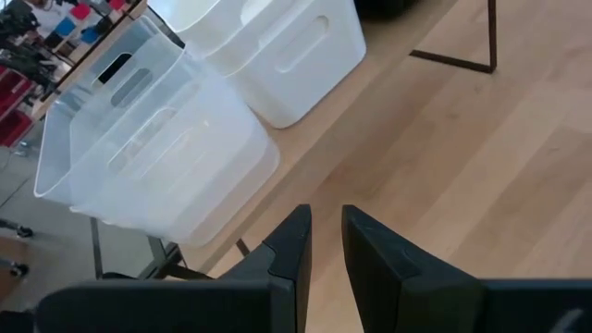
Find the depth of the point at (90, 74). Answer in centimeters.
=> roughly 29.0 centimeters
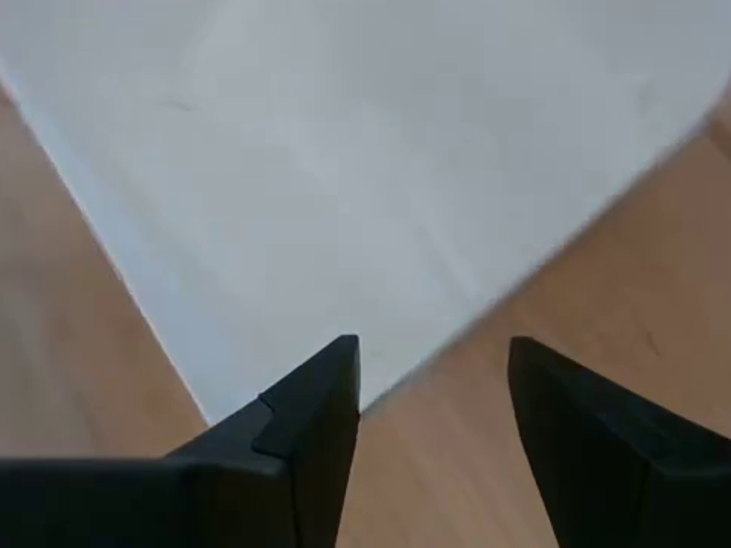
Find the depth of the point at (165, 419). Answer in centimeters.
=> roughly 24.4 centimeters
